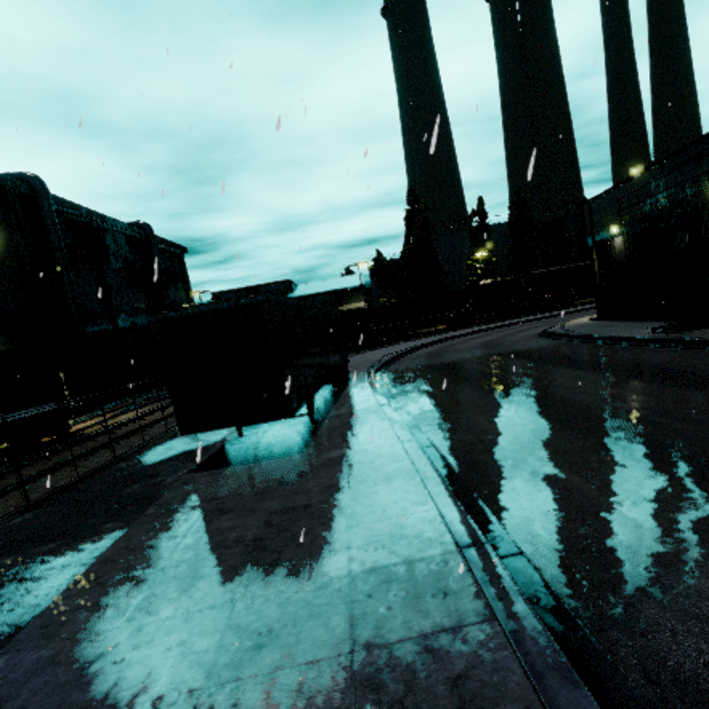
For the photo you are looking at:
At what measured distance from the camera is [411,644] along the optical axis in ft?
13.5

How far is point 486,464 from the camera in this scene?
9223mm

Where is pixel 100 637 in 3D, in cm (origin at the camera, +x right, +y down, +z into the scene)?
(-261, 296, 537)

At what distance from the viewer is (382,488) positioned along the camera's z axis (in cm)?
826

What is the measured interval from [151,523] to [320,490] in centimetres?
290

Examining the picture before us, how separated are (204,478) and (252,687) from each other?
772cm

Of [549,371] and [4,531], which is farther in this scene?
[549,371]

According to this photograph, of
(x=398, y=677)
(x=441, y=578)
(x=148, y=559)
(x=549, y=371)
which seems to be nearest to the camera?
(x=398, y=677)

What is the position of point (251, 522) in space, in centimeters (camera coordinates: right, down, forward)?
(-157, 264, 795)

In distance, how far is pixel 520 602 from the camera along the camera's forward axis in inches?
169

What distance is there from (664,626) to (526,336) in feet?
109

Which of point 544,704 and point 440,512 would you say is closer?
point 544,704

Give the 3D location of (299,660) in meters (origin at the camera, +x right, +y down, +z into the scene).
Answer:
(-0.46, 2.62, 4.24)

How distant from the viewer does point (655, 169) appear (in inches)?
1001

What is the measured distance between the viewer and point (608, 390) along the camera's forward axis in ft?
43.8

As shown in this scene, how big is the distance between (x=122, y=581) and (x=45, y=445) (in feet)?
59.8

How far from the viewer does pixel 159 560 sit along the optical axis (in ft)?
23.4

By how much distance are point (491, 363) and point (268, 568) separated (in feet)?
64.6

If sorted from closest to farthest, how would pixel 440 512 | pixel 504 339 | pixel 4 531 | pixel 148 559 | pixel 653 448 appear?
pixel 440 512
pixel 148 559
pixel 653 448
pixel 4 531
pixel 504 339

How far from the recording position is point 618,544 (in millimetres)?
5433

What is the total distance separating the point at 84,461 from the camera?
16.6 meters

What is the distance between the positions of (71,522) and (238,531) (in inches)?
222

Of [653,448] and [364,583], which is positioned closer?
[364,583]
